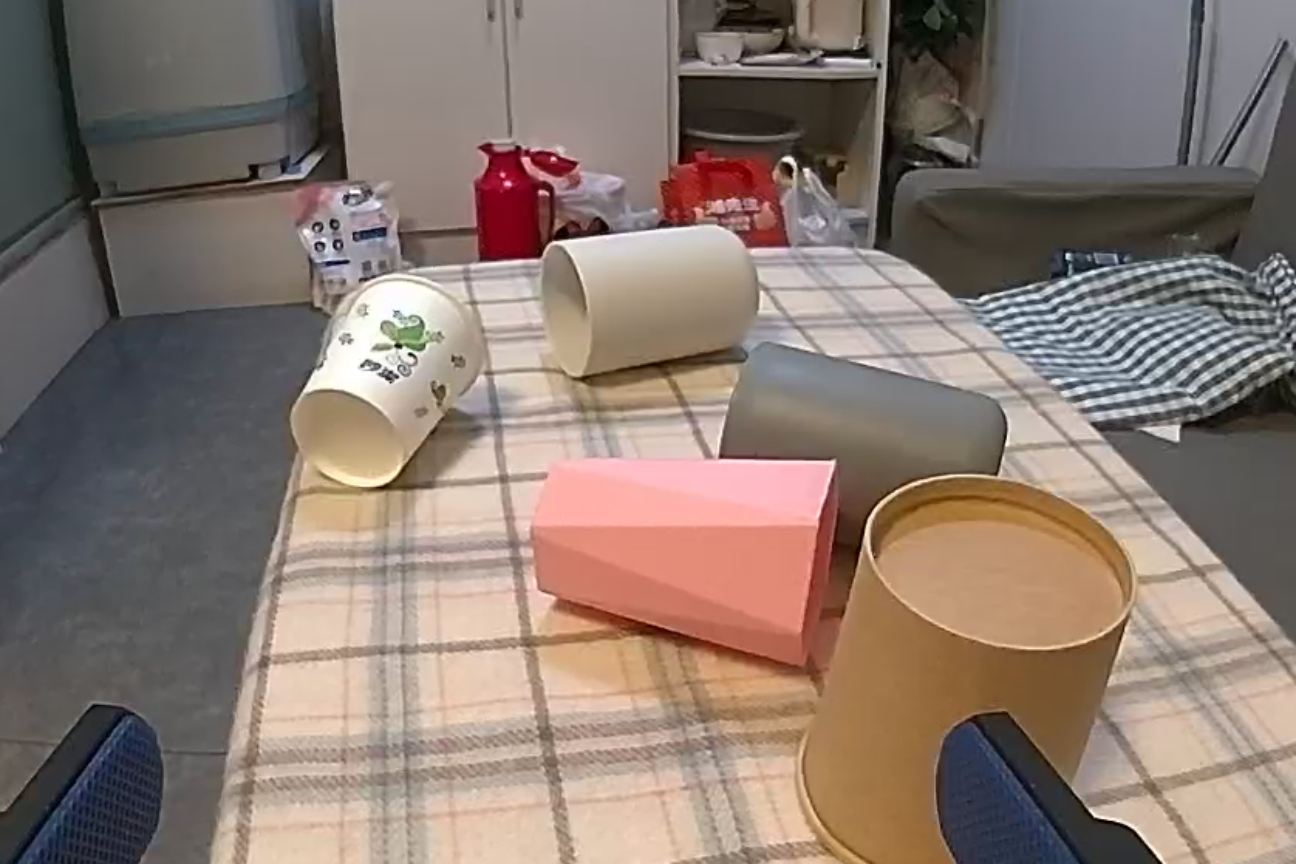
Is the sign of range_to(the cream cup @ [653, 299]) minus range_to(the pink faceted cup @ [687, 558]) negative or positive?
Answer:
positive
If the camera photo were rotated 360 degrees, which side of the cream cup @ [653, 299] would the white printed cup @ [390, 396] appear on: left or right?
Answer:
left
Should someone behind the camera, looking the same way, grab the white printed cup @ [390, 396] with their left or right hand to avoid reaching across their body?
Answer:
left
